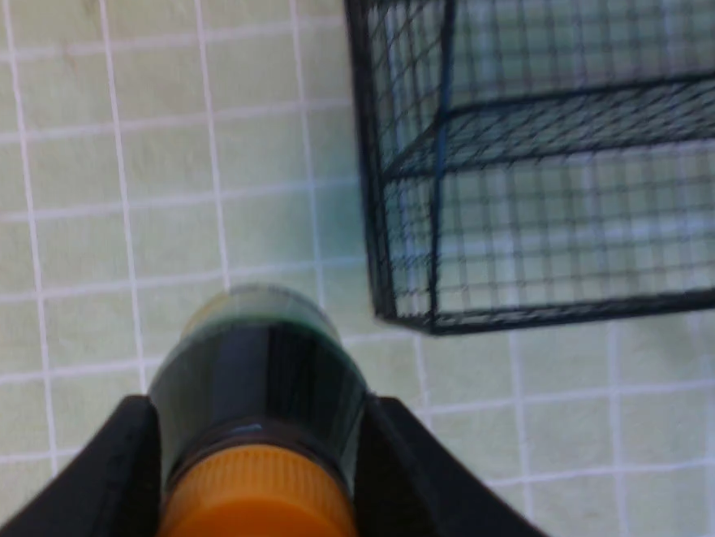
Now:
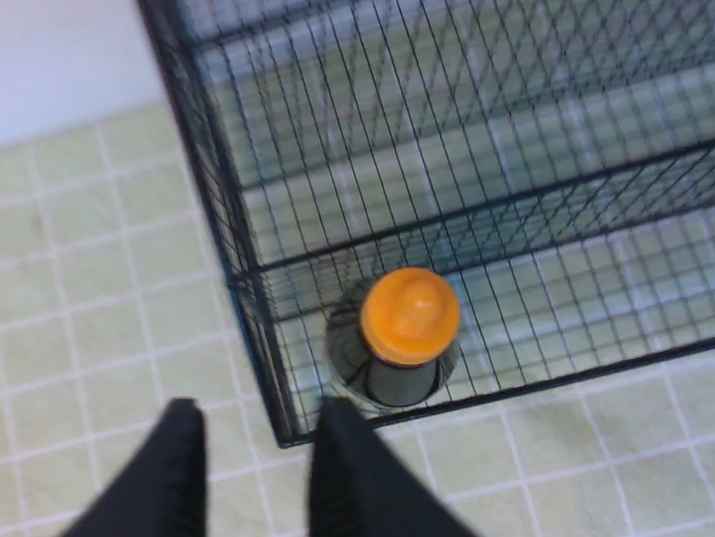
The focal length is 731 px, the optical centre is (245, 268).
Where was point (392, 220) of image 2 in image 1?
[529, 77]
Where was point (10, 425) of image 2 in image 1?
[36, 254]
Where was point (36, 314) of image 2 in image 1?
[79, 125]
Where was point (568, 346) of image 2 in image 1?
[692, 253]
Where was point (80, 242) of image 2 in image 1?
[144, 42]
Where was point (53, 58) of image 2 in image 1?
out of view
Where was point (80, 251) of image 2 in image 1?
[143, 53]
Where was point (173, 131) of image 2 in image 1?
out of view
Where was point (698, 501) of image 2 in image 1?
out of view
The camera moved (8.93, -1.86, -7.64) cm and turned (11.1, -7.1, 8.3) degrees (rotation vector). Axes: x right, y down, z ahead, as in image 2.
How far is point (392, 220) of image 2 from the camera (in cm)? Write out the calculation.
Same point in image 1: (529, 77)
Lens distortion: small
Corrected for the turn = (529, 77) rotated by (-11.1, 7.1, -8.3) degrees = (604, 170)
Parallax in x = 604 - 392 = 212 px
Pixels from centre = 604 - 245 = 359 px
Depth = (focal length × move right - pixels from centre × move ahead) / parallax = (731 × 8.93 - 359 × (-7.64)) / 212 = (6527.83 - (-2742.76)) / 212 = 9270.59 / 212 = 43.7 cm
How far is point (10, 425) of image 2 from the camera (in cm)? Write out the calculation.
Same point in image 1: (36, 254)
Lens distortion: small
Corrected for the turn = (36, 254) rotated by (-11.1, 7.1, -8.3) degrees = (139, 419)
Parallax in x = 139 - 10 = 129 px
Pixels from centre = 139 - 245 = -106 px
Depth = (focal length × move right - pixels from centre × move ahead) / parallax = (731 × 8.93 - (-106) × (-7.64)) / 129 = (6527.83 - 809.84) / 129 = 5717.99 / 129 = 44.3 cm
